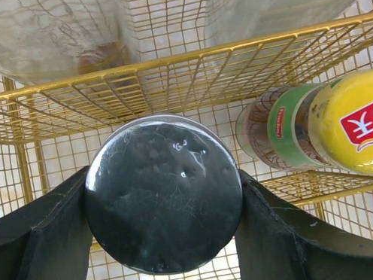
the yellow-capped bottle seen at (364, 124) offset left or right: Right 61 millimeters.
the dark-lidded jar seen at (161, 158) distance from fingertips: 40 millimeters.
